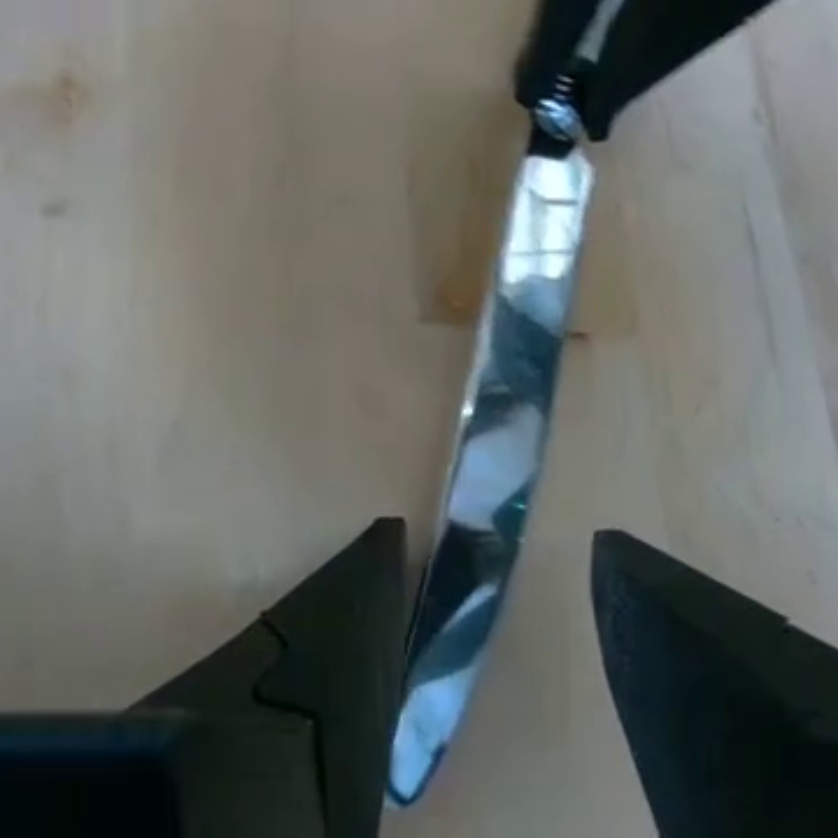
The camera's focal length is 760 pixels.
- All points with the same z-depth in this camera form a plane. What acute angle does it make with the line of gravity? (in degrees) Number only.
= 64
